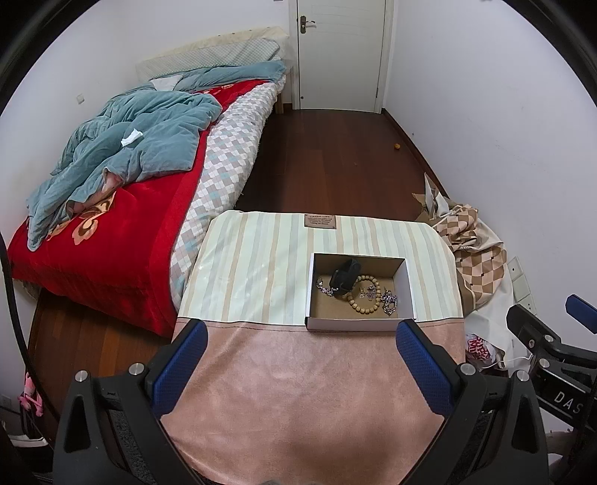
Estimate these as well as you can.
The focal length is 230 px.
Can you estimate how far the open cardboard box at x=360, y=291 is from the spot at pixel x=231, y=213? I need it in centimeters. The actual distance between the spot at pixel x=231, y=213 and the open cardboard box at x=360, y=291 is close to 36.3 cm.
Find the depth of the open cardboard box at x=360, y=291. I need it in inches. The camera is separated from the open cardboard box at x=360, y=291 by 17.1 in.
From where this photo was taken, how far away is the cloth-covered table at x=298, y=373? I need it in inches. From the viewpoint of this photo, the cloth-covered table at x=298, y=373 is 13.8 in away.
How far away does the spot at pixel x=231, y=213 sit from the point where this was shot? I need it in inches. Along the camera's viewing axis, the spot at pixel x=231, y=213 is 22.0 in out.
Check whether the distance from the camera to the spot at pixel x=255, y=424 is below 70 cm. yes
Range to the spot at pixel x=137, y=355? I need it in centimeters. In this image, the depth of the spot at pixel x=137, y=355 is roughly 74.6 cm.
